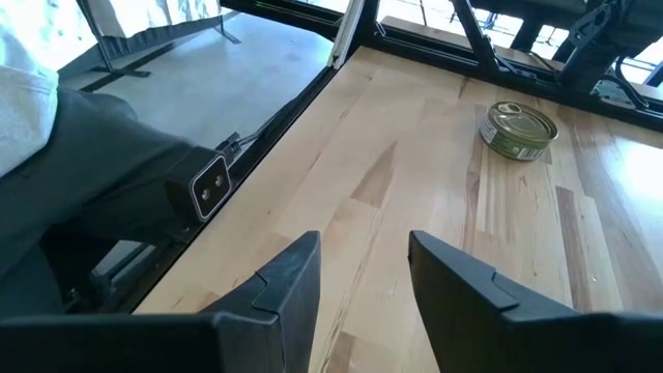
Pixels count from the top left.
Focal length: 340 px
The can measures 7.6 centimeters across.
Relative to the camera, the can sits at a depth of 40.3 centimeters.
